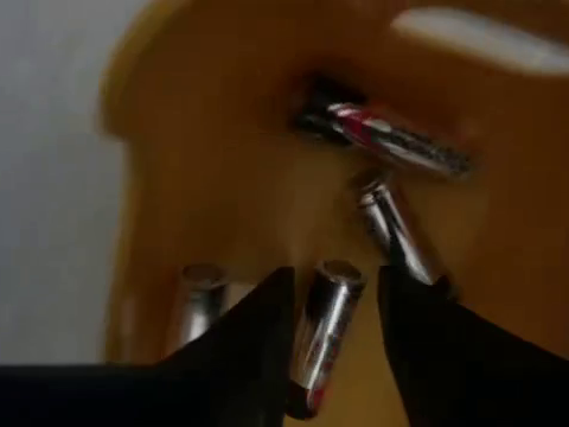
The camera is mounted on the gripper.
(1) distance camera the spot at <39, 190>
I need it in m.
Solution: It's about 0.099 m away.
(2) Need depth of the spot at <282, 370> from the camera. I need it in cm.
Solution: The depth is 8.3 cm.
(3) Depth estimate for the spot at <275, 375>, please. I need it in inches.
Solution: It's 2.9 in away.
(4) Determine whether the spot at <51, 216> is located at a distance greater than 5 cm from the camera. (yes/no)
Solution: yes
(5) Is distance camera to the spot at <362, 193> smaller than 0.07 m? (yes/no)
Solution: no
